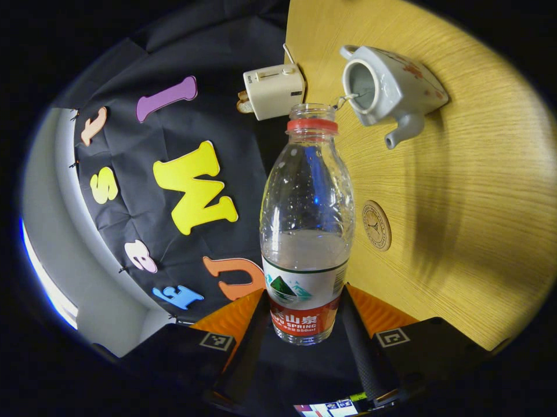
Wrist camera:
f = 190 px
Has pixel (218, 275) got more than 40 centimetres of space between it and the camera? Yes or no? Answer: yes
